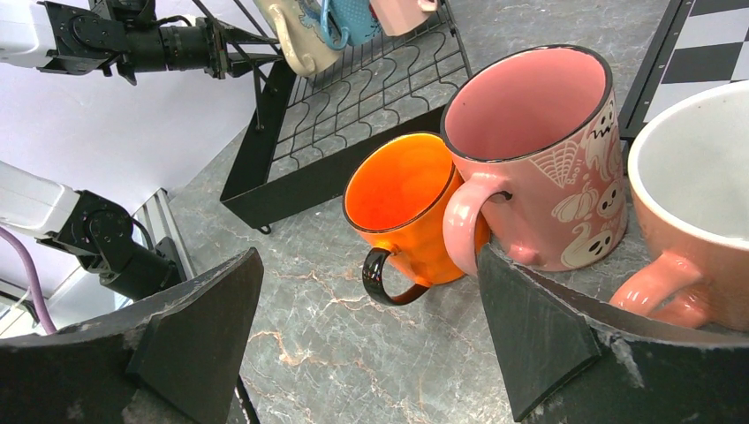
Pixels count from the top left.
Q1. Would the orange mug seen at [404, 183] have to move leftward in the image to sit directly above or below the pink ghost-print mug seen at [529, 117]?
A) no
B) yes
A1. A) no

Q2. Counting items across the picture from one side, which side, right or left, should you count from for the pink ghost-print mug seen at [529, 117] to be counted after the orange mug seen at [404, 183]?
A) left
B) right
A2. A) left

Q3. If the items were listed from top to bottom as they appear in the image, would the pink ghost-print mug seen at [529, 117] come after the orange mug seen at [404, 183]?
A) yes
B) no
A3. B) no

